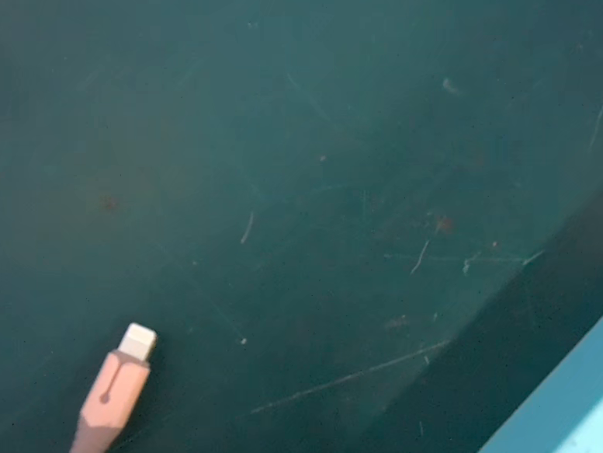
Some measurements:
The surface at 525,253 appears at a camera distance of 0.120 m.
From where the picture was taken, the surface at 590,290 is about 0.117 m away.
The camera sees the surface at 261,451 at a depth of 0.115 m.
